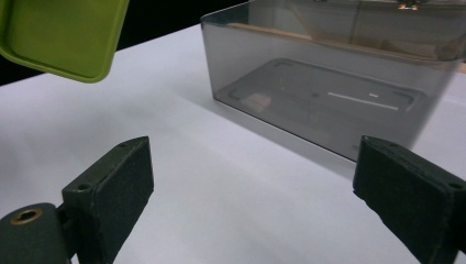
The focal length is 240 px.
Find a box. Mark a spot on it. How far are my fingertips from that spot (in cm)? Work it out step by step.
Where the fingertips would meet: at (251, 145), depth ≈ 11.2 cm
Box: at (335, 68), depth ≈ 17.6 cm
Forward = object depth − fingertip depth = 17.6 − 11.2 = 6.4 cm
Right of the fingertips ≈ 6.8 cm
Down from the fingertips ≈ -5.3 cm
Total distance = √(forward² + right² + down²) = √(6.4² + 6.8² + (-5.3)²) = 10.7 cm
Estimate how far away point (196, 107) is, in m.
0.303
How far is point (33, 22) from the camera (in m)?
0.174
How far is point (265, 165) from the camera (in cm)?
21.5
